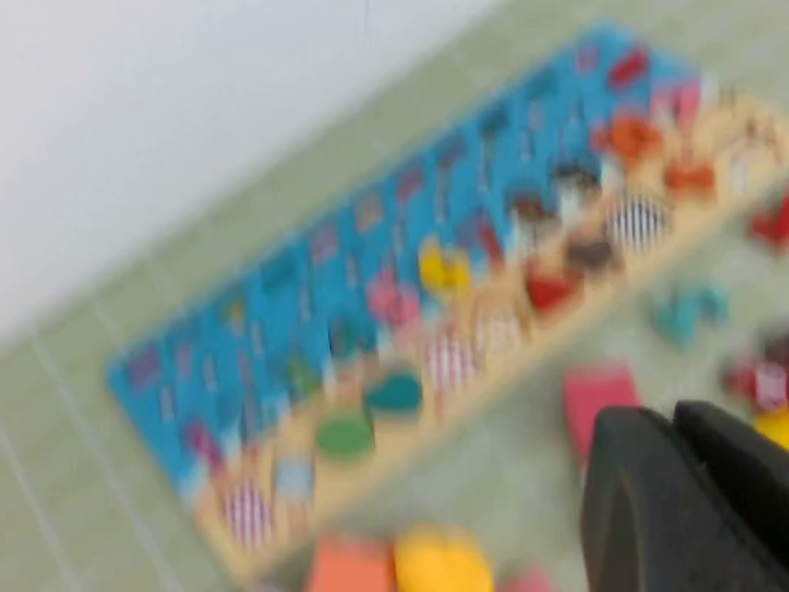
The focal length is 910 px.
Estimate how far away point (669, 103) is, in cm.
63.4
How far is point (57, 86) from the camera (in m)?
0.563
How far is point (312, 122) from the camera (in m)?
0.705
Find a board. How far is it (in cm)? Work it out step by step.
Pixel: (322, 369)
Edges: (169, 477), (727, 92)
Apparent span = sqrt((727 - 169)^2 + (477 - 92)^2) = 678 px
Actual span: about 44.8 cm
Depth = focal length * actual span / apparent span = 910 * 44.8 / 678 = 60.1 cm
